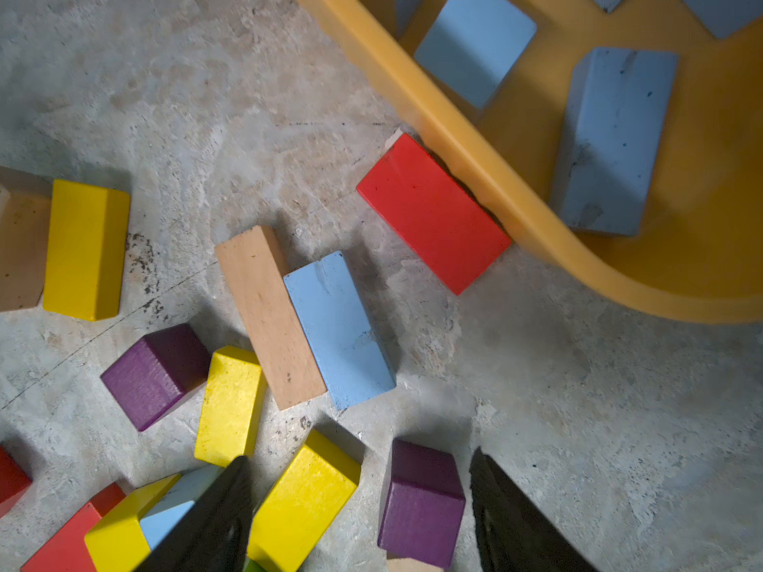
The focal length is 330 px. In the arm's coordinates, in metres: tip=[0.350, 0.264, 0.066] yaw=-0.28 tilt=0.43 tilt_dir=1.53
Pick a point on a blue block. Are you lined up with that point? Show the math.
Blue block: pixel (357, 374)
Spot straight below the gripper: (367, 407)
Offset right in the picture ≈ -0.005 m
Offset up in the picture ≈ 0.013 m
Picture right, in the arm's axes = (cos(yaw), sin(yaw)) = (cos(-0.28), sin(-0.28)) = (0.961, -0.276)
Picture up, in the arm's axes = (-sin(yaw), cos(yaw)) = (0.276, 0.961)
Move = offset right * picture right + offset up * picture up = -0.005 * (0.961, -0.276) + 0.013 * (0.276, 0.961) = (-0.001, 0.014) m
Target = tip + move = (0.350, 0.264) + (-0.001, 0.014) = (0.349, 0.278) m
Length of the move = sqrt((-0.001)^2 + 0.014^2) = 0.014 m
Lined up (within 0.02 m)? 0.014 < 0.02, so yes
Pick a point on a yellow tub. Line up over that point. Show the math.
Yellow tub: pixel (716, 261)
Spot straight below the gripper: (367, 407)
Offset right in the picture ≈ 0.103 m
Offset up in the picture ≈ 0.059 m
Picture right, in the arm's axes = (cos(yaw), sin(yaw)) = (cos(-0.28), sin(-0.28)) = (0.961, -0.276)
Picture up, in the arm's axes = (-sin(yaw), cos(yaw)) = (0.276, 0.961)
Move = offset right * picture right + offset up * picture up = 0.103 * (0.961, -0.276) + 0.059 * (0.276, 0.961) = (0.115, 0.028) m
Target = tip + move = (0.350, 0.264) + (0.115, 0.028) = (0.465, 0.292) m
Length of the move = sqrt(0.115^2 + 0.028^2) = 0.118 m
Already lined up (within 0.02 m)? 0.118 >= 0.02, so no
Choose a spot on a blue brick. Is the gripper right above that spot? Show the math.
Blue brick: pixel (480, 35)
Spot straight below the gripper: (367, 407)
Offset right in the picture ≈ 0.037 m
Offset up in the picture ≈ 0.128 m
Picture right, in the arm's axes = (cos(yaw), sin(yaw)) = (cos(-0.28), sin(-0.28)) = (0.961, -0.276)
Picture up, in the arm's axes = (-sin(yaw), cos(yaw)) = (0.276, 0.961)
Move = offset right * picture right + offset up * picture up = 0.037 * (0.961, -0.276) + 0.128 * (0.276, 0.961) = (0.071, 0.113) m
Target = tip + move = (0.350, 0.264) + (0.071, 0.113) = (0.421, 0.377) m
Length of the move = sqrt(0.071^2 + 0.113^2) = 0.133 m
Lined up (within 0.02 m)? 0.133 >= 0.02, so no
